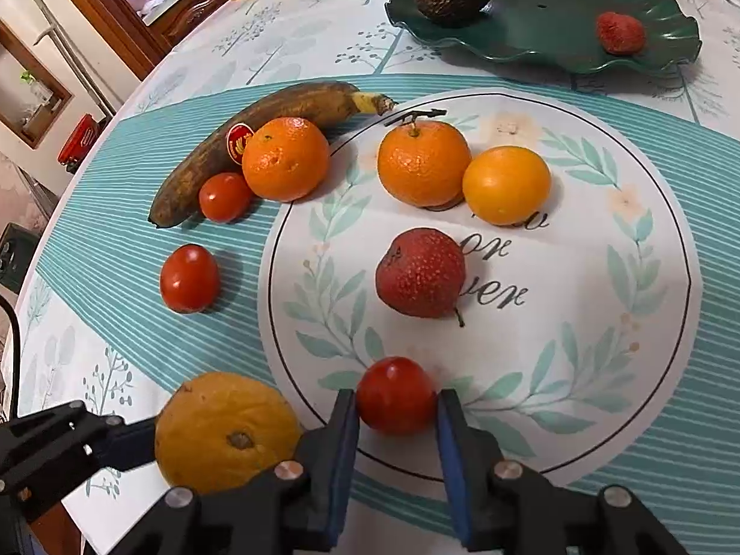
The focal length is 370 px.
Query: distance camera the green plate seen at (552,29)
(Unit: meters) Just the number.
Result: 0.186
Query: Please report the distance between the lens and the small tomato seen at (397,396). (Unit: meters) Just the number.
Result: 0.111
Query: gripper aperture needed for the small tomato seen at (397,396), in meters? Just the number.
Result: 0.026
